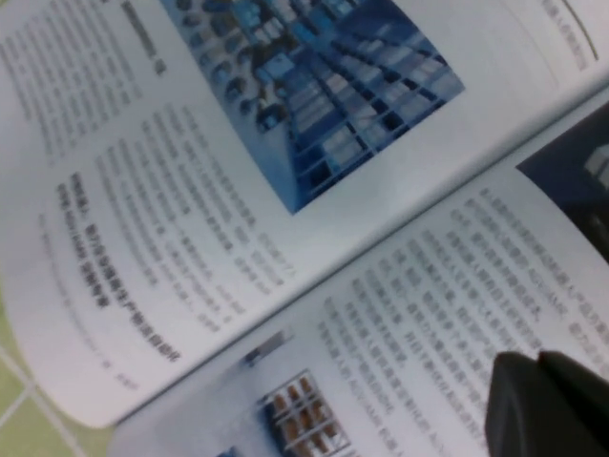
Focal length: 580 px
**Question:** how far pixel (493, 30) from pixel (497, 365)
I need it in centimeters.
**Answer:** 14.1 centimeters.

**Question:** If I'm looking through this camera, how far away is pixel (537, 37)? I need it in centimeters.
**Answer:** 20.5 centimeters.

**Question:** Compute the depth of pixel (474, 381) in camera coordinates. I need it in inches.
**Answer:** 7.1 inches.

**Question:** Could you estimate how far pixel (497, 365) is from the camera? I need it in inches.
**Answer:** 4.4 inches.

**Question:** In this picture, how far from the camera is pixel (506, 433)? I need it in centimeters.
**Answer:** 10.5 centimeters.

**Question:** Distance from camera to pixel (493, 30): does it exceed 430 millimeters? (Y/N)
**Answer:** N.

